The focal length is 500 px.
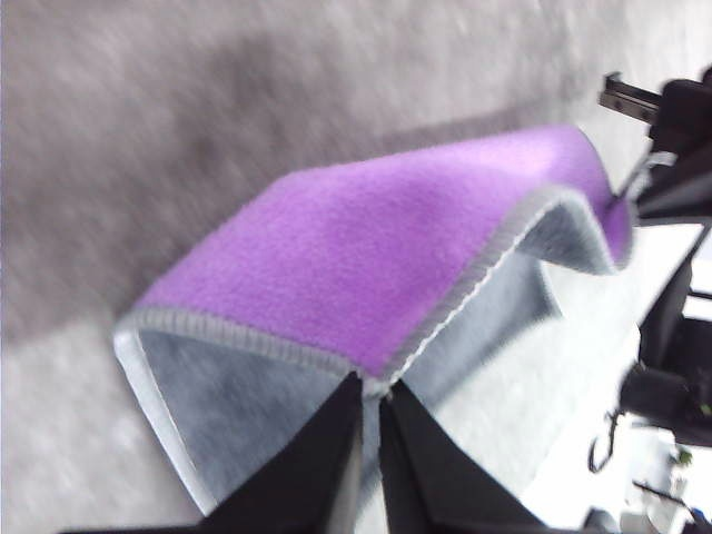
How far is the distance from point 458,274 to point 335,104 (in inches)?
3.04

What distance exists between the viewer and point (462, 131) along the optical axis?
236 mm

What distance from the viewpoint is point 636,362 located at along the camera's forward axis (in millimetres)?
642

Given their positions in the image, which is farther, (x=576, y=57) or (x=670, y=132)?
(x=576, y=57)

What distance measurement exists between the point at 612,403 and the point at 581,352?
184 millimetres

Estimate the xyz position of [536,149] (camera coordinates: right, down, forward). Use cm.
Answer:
(7.2, -5.1, 22.1)

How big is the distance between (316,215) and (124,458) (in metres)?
0.089

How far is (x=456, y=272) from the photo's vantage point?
139 millimetres

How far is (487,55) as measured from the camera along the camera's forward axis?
0.780 ft

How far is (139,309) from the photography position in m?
0.132

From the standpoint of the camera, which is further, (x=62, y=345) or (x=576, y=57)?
(x=576, y=57)

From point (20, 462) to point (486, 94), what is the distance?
228 millimetres

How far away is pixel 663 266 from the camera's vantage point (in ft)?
2.111

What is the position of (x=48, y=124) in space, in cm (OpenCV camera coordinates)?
(-7.2, -3.2, 11.3)

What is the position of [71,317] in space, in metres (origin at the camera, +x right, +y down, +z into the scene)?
(-0.074, 0.013, 0.125)

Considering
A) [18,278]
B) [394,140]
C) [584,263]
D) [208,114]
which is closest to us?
[18,278]

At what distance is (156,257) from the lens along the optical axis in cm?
13.8

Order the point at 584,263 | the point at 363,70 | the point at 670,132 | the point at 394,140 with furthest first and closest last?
the point at 670,132, the point at 584,263, the point at 394,140, the point at 363,70

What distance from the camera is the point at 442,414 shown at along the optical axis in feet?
0.938

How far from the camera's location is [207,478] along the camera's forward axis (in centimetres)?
16.4

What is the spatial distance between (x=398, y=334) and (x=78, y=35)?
100 mm

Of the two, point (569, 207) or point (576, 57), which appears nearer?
point (569, 207)

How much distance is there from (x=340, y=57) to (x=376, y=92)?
0.070 ft
